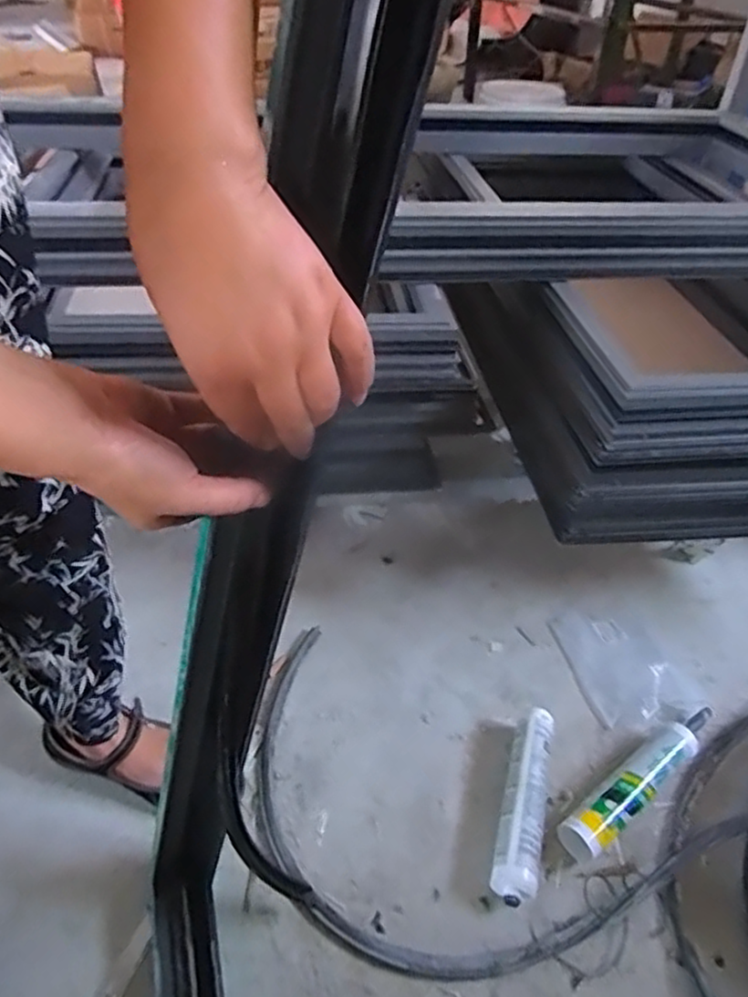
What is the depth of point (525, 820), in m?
0.796
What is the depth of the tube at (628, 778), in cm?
85.3
